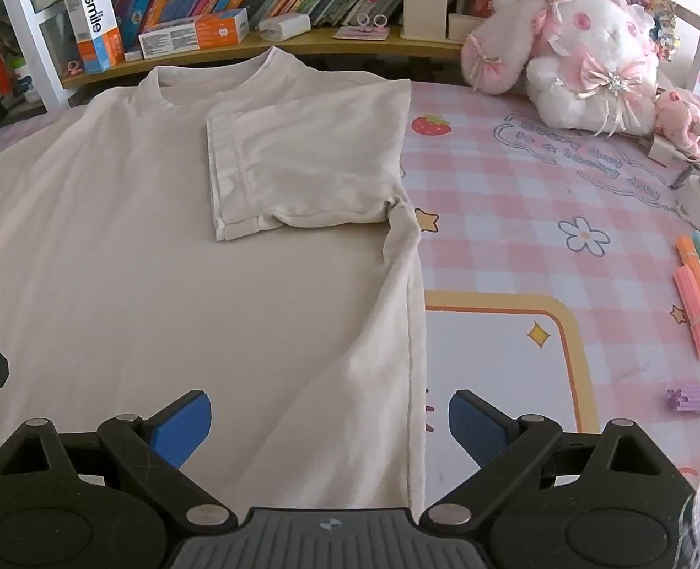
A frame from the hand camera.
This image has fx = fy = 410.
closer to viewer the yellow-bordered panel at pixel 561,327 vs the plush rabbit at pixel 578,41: the yellow-bordered panel
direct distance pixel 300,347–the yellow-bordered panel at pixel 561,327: 15 centimetres
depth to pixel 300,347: 22 centimetres
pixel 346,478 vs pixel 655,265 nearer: pixel 346,478
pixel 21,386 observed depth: 20 centimetres
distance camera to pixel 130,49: 47 centimetres
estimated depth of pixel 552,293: 24 centimetres
